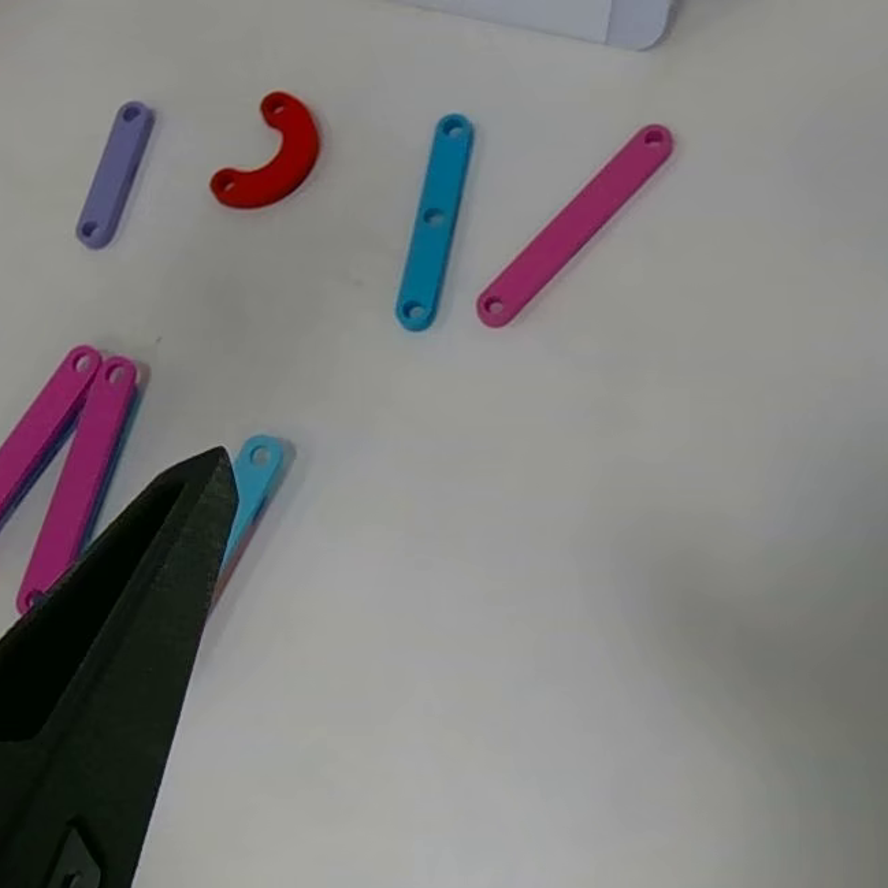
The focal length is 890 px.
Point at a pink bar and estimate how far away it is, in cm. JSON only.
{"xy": [632, 166], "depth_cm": 41.8}
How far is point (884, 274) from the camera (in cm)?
39.2
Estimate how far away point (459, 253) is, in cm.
42.8
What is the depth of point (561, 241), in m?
0.41
